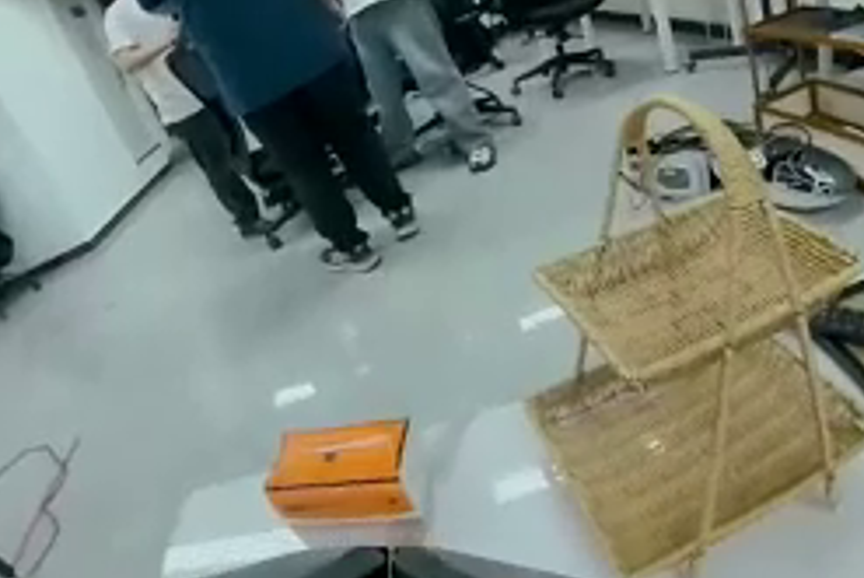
What distance separates the orange box at (334,474) from the basket at (715,274)? (Unit: centimetres) Number only. Answer: 38.9
More than 5cm wide: is that true of the orange box? Answer: Yes
How far off is the orange box from whoever took this picture? (Unit: centimetres) Number only. Answer: 50.6
distance from camera to the basket at (715,274)? (Unit: centimetres) Number only. Answer: 37.5
